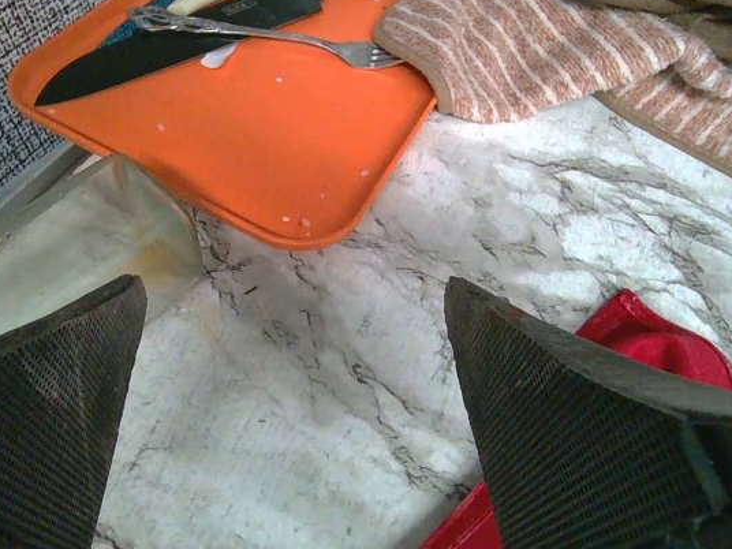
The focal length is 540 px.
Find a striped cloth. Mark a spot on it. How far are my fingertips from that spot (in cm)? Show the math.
Where the fingertips would meet: pixel (274, 287), depth ≈ 15.0 cm
Striped cloth: pixel (490, 23), depth ≈ 32.5 cm
Ahead = object depth - fingertip depth = 32.5 - 15.0 = 17.5 cm
Right of the fingertips ≈ 12.4 cm
Down from the fingertips ≈ -14.0 cm
Total distance = √(ahead² + right² + down²) = √(17.5² + 12.4² + (-14.0)²) = 25.6 cm
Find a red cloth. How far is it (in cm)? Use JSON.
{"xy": [623, 327], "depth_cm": 23.5}
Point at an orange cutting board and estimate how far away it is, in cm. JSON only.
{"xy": [284, 139], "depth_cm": 29.5}
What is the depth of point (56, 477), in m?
0.100
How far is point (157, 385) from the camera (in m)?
0.216
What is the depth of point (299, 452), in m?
0.204
